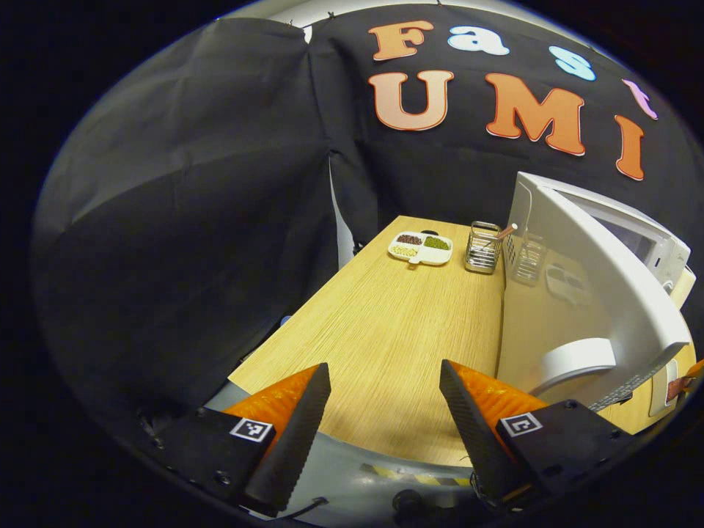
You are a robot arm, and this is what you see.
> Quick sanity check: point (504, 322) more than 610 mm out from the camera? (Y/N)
N.
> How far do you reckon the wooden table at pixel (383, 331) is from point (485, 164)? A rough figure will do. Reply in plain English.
The distance from the wooden table at pixel (383, 331) to point (485, 164) is 736 mm.
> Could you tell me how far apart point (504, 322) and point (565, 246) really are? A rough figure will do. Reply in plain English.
distance from point (504, 322) to point (565, 246) is roughly 215 mm
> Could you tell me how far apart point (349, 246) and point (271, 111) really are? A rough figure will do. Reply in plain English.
The real-world distance between point (349, 246) and point (271, 111) is approximately 803 mm.
